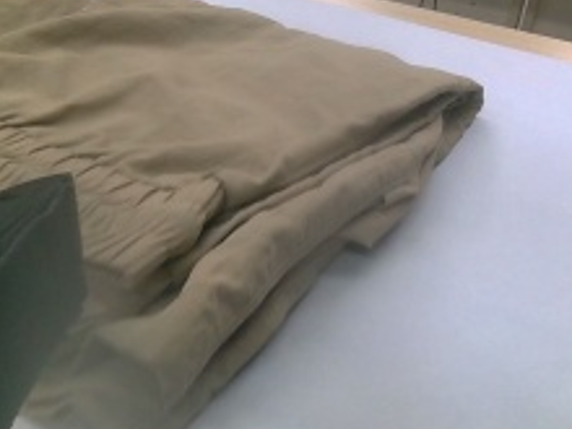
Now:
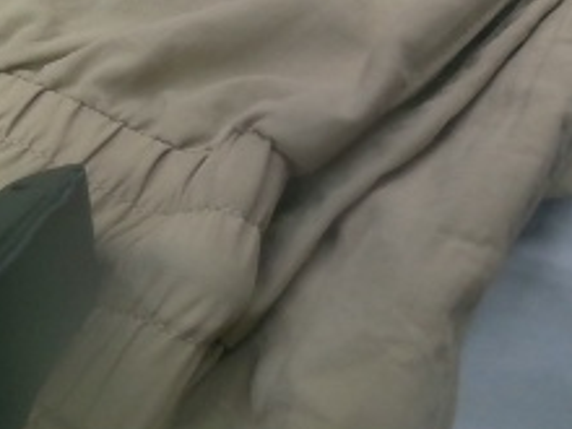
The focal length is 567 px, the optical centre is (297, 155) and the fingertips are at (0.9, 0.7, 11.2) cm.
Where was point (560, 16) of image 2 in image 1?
[363, 160]
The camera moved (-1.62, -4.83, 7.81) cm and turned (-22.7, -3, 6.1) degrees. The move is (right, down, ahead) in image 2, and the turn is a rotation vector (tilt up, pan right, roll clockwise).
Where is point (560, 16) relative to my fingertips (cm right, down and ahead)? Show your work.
Match in image 1: (363, 160)
Lens distortion: small
With the camera's turn undone = (363, 160) rotated by (22.7, 3, -6.1) degrees = (388, -87)
Disparity in x = 388 - 560 = -172 px
Pixels from centre = 388 - 297 = 91 px
Depth = (focal length × move right - pixels from centre × move ahead) / disparity = (567 × (-1.62) - 91 × 7.81) / (-172) = (-918.54 - 710.71) / (-172) = -1629.25 / (-172) = 9.5 cm
Right of the camera = (x - centre x) × depth / focal length = (560 - 297) × 9.5 / 567 = 4.4 cm
Down from the camera = (y - centre y) × depth / focal length = (16 - 155) × 9.5 / 567 = -2.3 cm
Offset = (right, down, depth) - fingertips = (4.4, -2.3, 9.5) - (0.9, 0.7, 11.2) = (3.5, -3.0, -1.7) cm
Between the fingers? no
